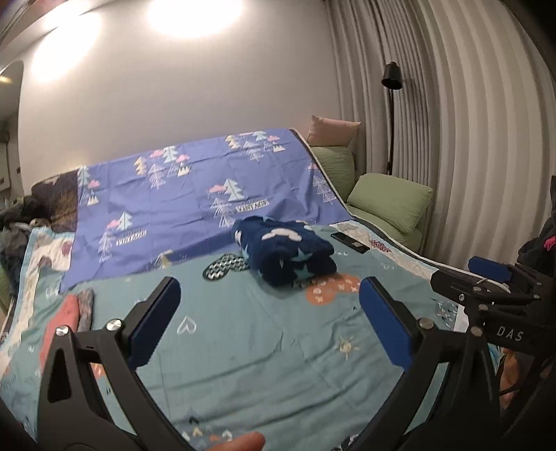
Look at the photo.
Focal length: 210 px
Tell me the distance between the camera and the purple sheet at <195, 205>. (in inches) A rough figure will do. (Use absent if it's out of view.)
39

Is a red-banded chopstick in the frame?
Nope

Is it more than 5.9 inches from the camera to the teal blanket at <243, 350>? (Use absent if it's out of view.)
Yep

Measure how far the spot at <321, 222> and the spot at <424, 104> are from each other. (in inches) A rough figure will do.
37

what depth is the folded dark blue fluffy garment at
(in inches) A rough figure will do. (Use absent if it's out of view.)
20

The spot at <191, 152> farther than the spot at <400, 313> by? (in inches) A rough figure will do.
43

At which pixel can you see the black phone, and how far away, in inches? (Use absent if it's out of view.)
<350, 243>, 30 inches

